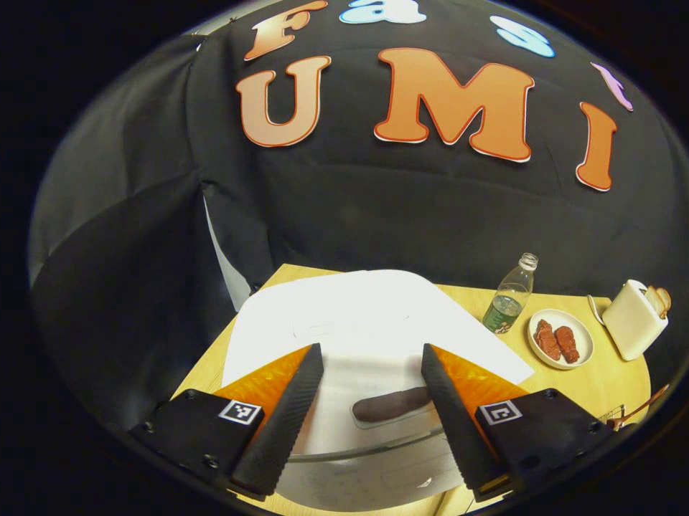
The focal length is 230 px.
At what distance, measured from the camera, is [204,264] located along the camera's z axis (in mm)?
801

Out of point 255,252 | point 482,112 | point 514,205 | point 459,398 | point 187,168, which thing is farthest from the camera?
point 255,252

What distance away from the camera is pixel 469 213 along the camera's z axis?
0.48m

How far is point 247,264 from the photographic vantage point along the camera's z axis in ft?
3.02

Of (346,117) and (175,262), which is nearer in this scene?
(346,117)

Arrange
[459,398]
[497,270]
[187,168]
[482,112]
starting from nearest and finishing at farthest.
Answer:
[459,398] → [482,112] → [497,270] → [187,168]

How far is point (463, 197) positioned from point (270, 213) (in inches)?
23.53

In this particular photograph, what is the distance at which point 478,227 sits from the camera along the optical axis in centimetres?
49.4

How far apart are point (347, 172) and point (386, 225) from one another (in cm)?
18.4

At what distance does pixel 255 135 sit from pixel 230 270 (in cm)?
64.0

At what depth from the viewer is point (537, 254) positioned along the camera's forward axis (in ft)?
1.54

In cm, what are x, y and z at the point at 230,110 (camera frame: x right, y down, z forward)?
(-38.9, -53.9, 52.4)

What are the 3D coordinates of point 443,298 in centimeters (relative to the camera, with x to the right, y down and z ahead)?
(10.9, 5.1, 23.5)

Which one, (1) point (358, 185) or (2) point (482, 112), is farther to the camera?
(1) point (358, 185)

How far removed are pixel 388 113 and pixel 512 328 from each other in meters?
0.61

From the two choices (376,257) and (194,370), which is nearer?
(194,370)

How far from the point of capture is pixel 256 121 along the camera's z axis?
0.52 meters

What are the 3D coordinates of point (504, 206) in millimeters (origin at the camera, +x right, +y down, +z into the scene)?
(380, -144, 440)

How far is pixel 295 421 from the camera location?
0.08 m

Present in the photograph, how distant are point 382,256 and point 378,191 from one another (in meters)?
0.21

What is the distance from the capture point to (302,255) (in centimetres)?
77.0

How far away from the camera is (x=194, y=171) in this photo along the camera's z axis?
0.64 m

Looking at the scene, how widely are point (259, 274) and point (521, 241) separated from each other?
989 millimetres
